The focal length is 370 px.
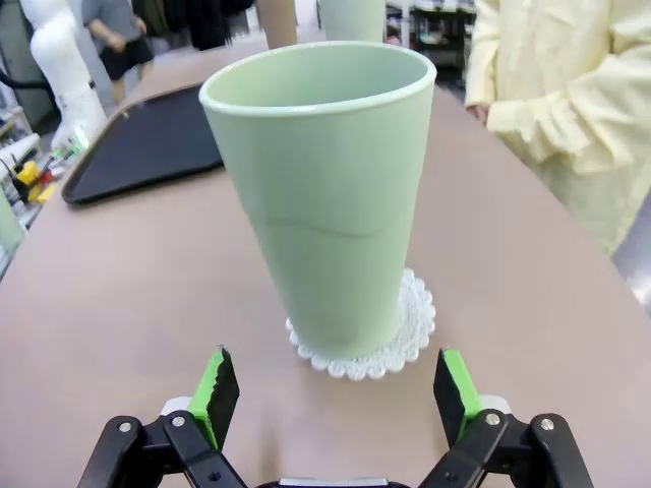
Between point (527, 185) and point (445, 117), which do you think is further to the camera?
point (445, 117)

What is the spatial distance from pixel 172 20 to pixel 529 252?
3.932m

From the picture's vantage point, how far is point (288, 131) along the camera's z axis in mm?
98

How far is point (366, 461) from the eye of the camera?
16.9cm

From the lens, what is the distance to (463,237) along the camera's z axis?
27.6cm

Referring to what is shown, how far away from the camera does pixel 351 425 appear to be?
0.184 meters

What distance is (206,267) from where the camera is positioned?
27.9cm

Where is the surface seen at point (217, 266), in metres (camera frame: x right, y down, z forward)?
(-0.086, 0.010, 0.279)

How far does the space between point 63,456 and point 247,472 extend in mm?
133

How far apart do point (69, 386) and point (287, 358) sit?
0.547 feet

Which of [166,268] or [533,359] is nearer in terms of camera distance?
[533,359]

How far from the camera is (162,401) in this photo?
0.658 ft

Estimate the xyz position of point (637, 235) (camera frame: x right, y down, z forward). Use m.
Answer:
(1.527, -0.093, 1.353)

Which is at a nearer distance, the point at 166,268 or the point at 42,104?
the point at 166,268

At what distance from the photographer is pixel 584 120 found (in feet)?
1.303

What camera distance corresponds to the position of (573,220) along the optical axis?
277 millimetres

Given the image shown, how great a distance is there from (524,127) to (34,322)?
0.660 m

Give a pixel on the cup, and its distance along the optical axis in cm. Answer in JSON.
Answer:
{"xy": [326, 192], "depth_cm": 11.5}
